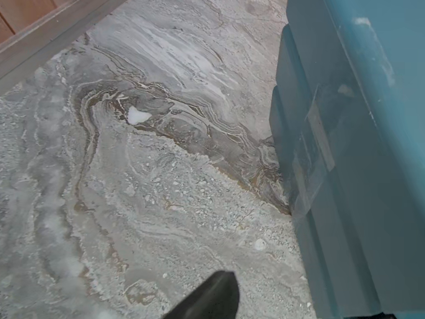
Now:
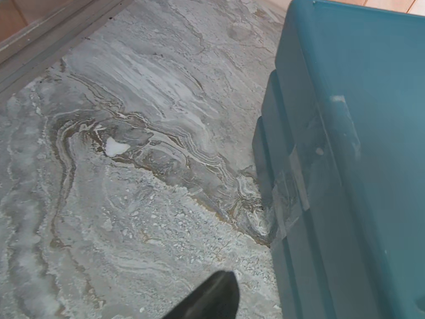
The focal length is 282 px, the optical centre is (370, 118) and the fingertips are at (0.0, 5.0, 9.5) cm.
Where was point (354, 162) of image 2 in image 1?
[387, 89]
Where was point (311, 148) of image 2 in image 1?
[334, 88]
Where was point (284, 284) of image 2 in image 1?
[309, 257]
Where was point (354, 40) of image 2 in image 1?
out of view
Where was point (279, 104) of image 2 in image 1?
[293, 55]
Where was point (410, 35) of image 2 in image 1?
out of view
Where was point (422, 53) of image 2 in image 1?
out of view
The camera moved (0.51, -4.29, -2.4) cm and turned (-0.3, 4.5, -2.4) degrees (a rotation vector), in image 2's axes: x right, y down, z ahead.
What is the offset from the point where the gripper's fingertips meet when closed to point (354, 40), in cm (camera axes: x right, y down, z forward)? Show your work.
In image 1: out of view, so can't triangulate
Depth ≈ 20.2 cm
Right of the camera ≈ -1.2 cm
Down from the camera ≈ -5.2 cm
Offset = (right, down, depth) - fingertips = (-1.2, -5.2, 20.2) - (0.0, 5.0, 9.5) = (-1.2, -10.2, 10.7) cm
Between the fingers? no
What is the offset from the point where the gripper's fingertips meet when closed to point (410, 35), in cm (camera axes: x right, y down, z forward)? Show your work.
In image 1: out of view, so can't triangulate
Depth ≈ 23.8 cm
Right of the camera ≈ 3.4 cm
Down from the camera ≈ -6.5 cm
Offset = (right, down, depth) - fingertips = (3.4, -6.5, 23.8) - (0.0, 5.0, 9.5) = (3.4, -11.5, 14.3) cm
Between the fingers? no
